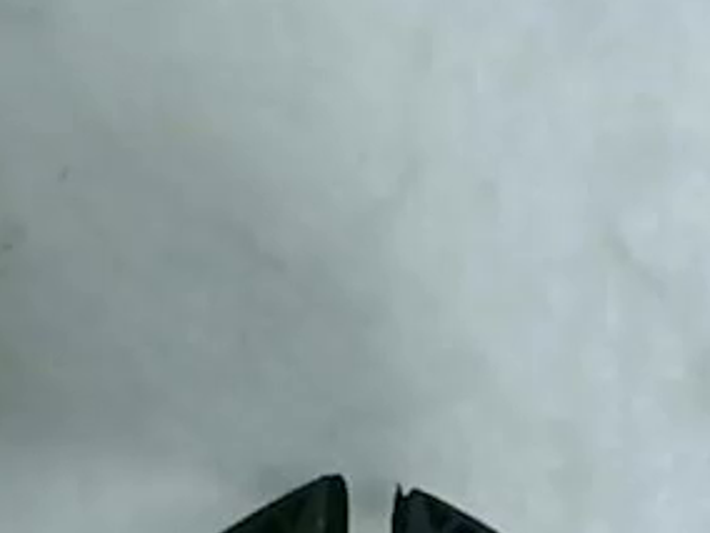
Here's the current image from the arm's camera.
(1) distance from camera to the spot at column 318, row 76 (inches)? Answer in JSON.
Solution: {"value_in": 4.8}
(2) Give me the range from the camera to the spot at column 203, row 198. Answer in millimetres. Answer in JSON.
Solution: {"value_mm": 128}
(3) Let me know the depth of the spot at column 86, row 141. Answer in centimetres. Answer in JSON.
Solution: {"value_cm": 12.7}
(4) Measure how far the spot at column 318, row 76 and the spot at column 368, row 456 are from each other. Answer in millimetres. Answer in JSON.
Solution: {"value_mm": 46}
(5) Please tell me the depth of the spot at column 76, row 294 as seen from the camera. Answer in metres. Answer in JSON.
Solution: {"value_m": 0.133}
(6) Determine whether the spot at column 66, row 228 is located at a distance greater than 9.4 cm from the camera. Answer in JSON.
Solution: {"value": true}
